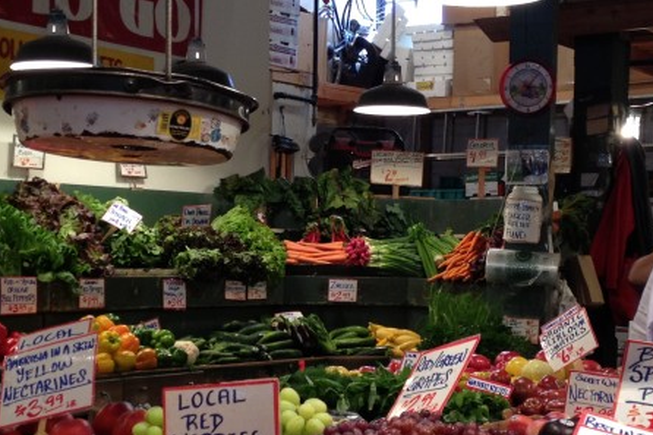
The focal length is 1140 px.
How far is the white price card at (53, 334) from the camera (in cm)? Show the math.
Edge pixels: (12, 345), (93, 324)
Real span ≈ 21.1 cm
Apparent span = √((93 − 12)² + (345 − 324)²) = 84 px
Distance from the camera = focal length × real span ÷ apparent span = 1140 × 21.1 ÷ 84 = 286.4 cm
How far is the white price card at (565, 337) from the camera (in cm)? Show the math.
Edge pixels: (542, 351), (591, 325)
Real span ≈ 21.0 cm
Apparent span = √((591 − 542)² + (351 − 325)²) = 55 px
Distance from the camera = focal length × real span ÷ apparent span = 1140 × 21.0 ÷ 55 = 435.3 cm
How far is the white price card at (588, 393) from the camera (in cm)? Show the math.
Edge pixels: (566, 393), (616, 393)
Real span ≈ 13.0 cm
Apparent span = 616 − 566 = 50 px
Distance from the camera = focal length × real span ÷ apparent span = 1140 × 13.0 ÷ 50 = 296.4 cm
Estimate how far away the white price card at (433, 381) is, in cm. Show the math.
Edge pixels: (389, 417), (478, 336)
Real span ≈ 33.9 cm
Apparent span = √((478 − 389)² + (417 − 336)²) = 120 px
Distance from the camera = focal length × real span ÷ apparent span = 1140 × 33.9 ÷ 120 = 322.1 cm
